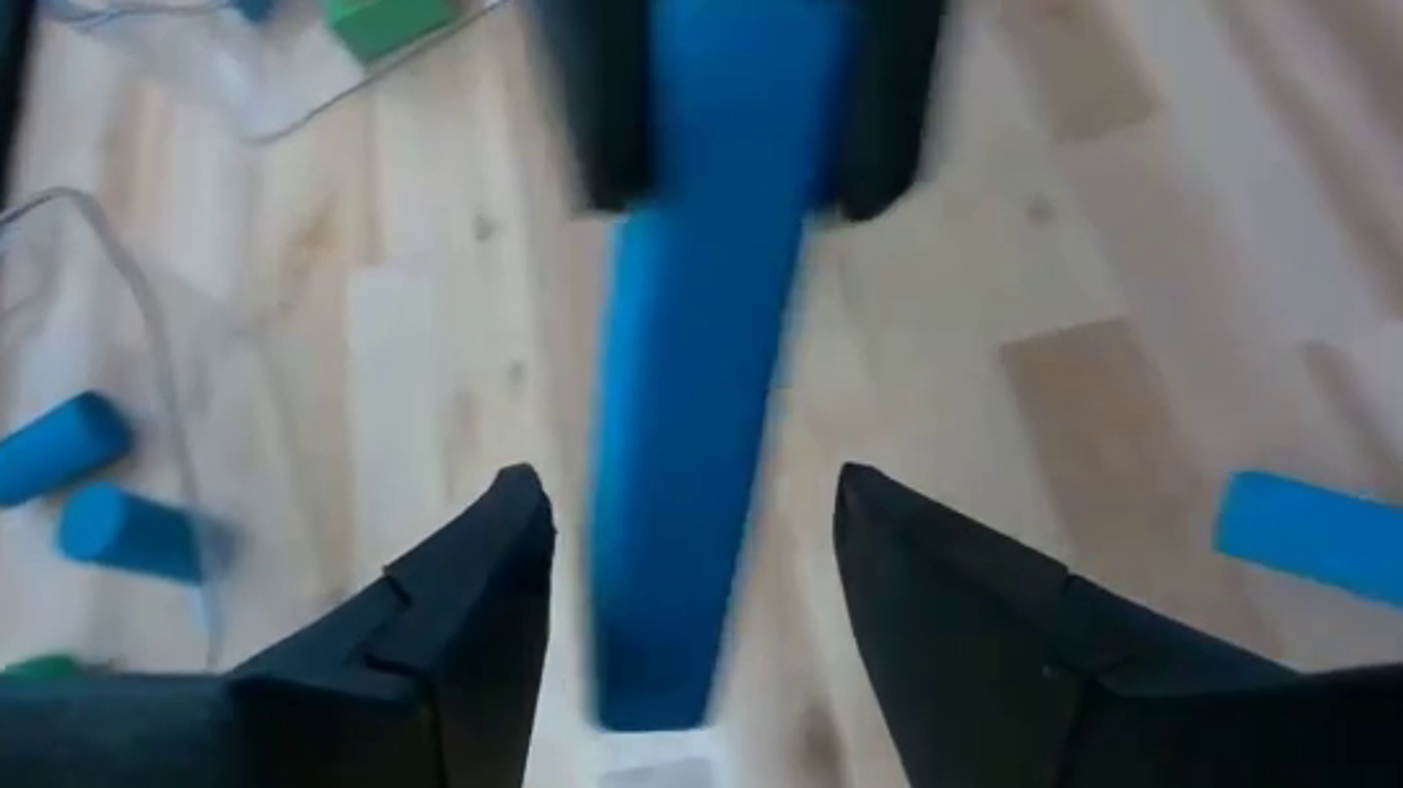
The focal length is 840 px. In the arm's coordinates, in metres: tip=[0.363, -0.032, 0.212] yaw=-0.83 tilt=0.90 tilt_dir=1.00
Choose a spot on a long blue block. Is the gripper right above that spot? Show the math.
Long blue block: at (748, 45)
Where the gripper would land: (692, 512)
Gap right in the picture ≈ 0.020 m
Gap up in the picture ≈ 0.016 m
Picture right, in the arm's axes = (cos(yaw), sin(yaw)) = (cos(-0.83), sin(-0.83)) = (0.675, -0.738)
Picture up, in the arm's axes = (-sin(yaw), cos(yaw)) = (0.738, 0.675)
Move = gap right * picture right + gap up * picture up = 0.020 * (0.675, -0.738) + 0.016 * (0.738, 0.675) = (0.025, -0.004) m
Target = tip + move = (0.363, -0.032) + (0.025, -0.004) = (0.388, -0.036) m
Length of the move = sqrt(0.025^2 + (-0.004)^2) = 0.025 m
Lined up (within 0.02 m)? 0.025 >= 0.02, so no
